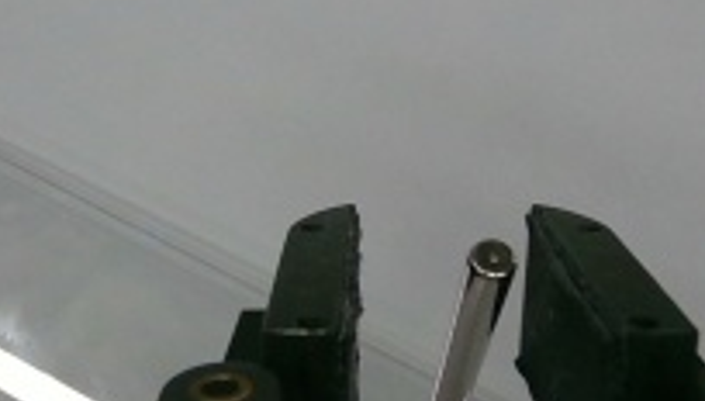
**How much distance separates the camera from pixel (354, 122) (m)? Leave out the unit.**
0.19

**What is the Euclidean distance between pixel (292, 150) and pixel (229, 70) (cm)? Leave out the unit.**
3

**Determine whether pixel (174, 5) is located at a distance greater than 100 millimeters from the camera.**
yes

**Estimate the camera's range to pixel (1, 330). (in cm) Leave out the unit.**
16

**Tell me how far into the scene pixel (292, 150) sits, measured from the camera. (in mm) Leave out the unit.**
186

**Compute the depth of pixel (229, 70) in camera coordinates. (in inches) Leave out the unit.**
8

